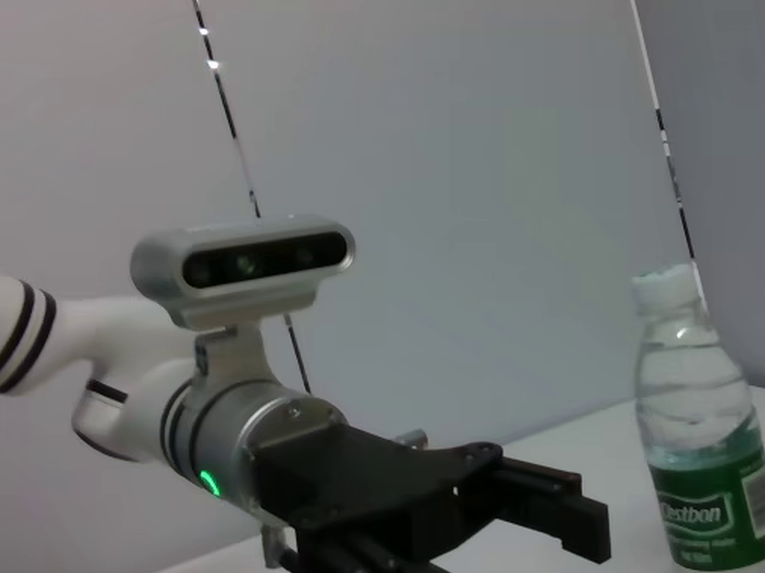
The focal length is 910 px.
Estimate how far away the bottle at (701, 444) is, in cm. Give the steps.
Real size ≈ 5.9 cm
Endpoints: (646, 458), (761, 429)
Size in the image = √((761 - 646)² + (458 - 429)²) = 119 px
Distance from the camera = focal length · real size / size in the image = 910 · 5.9 / 119 = 45.1 cm
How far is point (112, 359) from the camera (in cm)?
49.2
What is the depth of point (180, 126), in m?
0.79
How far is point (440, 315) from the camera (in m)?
0.87
